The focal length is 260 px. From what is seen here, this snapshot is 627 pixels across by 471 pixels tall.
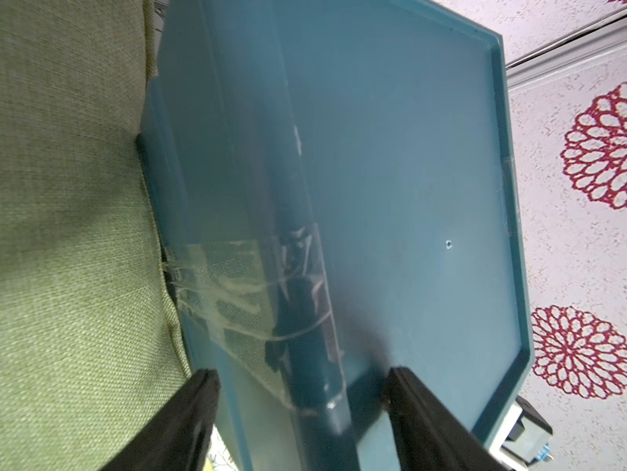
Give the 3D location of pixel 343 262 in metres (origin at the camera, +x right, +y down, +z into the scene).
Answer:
(0.009, 0.008, 0.083)

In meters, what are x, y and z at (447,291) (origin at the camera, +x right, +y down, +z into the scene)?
(0.062, 0.024, 0.123)

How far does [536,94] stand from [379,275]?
27.92 inches

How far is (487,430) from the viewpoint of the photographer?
0.460ft

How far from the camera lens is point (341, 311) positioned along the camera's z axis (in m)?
0.082

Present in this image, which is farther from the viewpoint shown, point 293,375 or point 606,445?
point 606,445

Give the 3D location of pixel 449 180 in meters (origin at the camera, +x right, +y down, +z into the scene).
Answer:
(0.064, -0.025, 0.125)

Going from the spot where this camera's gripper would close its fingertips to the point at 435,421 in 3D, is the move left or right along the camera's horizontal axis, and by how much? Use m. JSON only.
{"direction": "right", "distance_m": 0.034}

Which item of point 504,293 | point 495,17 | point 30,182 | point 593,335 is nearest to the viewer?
point 30,182

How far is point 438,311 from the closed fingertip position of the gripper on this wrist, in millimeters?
64

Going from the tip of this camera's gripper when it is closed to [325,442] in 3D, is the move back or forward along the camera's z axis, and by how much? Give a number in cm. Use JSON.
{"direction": "back", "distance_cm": 2.7}

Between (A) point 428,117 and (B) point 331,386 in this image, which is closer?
(B) point 331,386

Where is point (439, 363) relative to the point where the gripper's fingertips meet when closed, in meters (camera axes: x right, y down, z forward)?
(0.058, 0.003, 0.022)

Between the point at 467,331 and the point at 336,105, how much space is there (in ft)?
0.398

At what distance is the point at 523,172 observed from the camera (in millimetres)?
591

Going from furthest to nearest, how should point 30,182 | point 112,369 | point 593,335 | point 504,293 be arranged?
point 593,335 > point 504,293 > point 112,369 > point 30,182

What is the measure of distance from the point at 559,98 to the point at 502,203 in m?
0.578

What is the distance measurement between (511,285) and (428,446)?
14.1cm

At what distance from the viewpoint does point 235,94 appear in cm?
6.0

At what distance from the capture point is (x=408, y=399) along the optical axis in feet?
0.264

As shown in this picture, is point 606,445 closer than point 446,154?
No

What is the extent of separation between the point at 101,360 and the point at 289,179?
145mm

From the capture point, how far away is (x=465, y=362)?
0.133 m

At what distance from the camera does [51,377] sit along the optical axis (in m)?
0.115

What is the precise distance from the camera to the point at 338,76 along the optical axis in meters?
0.081

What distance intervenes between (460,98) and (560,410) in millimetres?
756

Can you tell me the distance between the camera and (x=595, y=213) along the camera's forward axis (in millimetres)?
508
